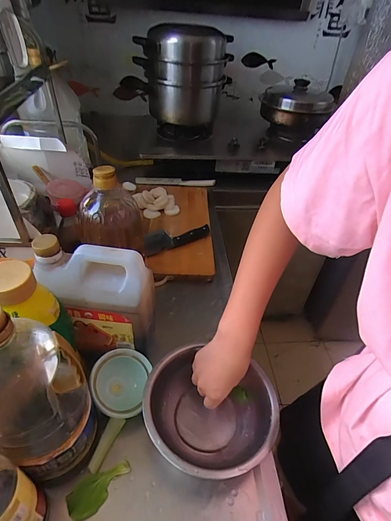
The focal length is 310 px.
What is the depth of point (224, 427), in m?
0.412
